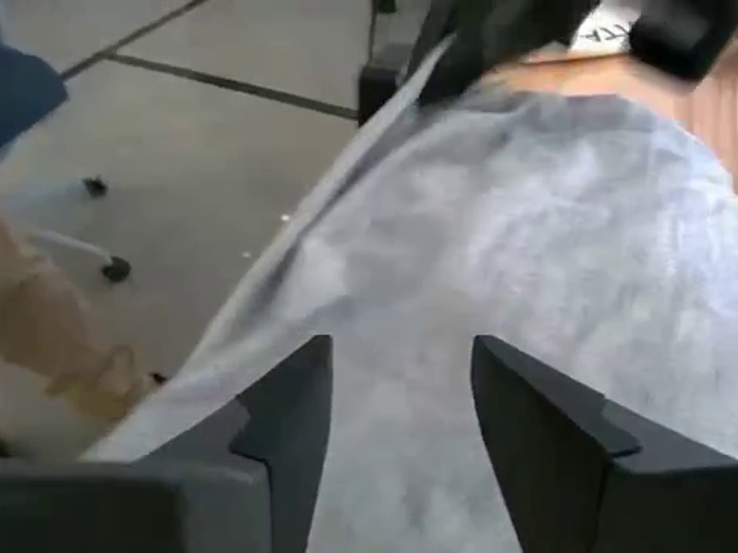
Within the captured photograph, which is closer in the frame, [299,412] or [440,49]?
[299,412]

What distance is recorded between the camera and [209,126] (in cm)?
187.2

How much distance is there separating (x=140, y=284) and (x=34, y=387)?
33.8 centimetres

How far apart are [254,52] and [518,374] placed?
99.36 inches

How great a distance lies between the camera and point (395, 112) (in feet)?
0.695

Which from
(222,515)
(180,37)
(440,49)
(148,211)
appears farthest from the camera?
(180,37)

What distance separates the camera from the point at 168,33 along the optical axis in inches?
96.92

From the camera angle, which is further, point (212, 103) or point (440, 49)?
point (212, 103)

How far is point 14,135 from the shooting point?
1.059 metres

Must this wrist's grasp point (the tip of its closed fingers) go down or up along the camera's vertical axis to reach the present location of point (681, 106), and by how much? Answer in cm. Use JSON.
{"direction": "up", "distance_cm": 14.1}

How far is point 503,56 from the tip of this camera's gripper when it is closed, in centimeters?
17.8

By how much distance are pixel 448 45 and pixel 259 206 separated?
1396 mm

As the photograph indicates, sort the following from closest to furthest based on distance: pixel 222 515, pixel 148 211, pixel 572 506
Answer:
pixel 222 515 → pixel 572 506 → pixel 148 211

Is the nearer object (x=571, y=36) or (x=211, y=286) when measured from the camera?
(x=571, y=36)

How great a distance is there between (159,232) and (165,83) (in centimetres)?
98.1

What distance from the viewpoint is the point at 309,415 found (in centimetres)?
7.8

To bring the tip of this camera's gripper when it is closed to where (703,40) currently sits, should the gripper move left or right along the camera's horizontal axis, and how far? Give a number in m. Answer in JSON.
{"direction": "right", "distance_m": 0.117}

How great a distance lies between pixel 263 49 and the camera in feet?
7.622

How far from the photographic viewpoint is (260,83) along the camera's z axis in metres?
2.101

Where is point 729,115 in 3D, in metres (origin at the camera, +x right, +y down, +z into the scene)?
(0.254, -0.113, 0.350)

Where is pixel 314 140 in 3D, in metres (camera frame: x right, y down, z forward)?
(-0.197, -0.490, 1.807)

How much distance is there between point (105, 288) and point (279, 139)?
815mm

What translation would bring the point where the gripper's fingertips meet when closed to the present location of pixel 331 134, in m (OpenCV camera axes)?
(-0.148, -0.539, 1.730)

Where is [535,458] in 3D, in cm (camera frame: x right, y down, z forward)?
(2.6, 2.8, 7.7)

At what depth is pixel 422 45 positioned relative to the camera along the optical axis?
218 millimetres

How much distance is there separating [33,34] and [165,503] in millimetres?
3180

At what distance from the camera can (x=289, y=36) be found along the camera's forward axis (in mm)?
2428
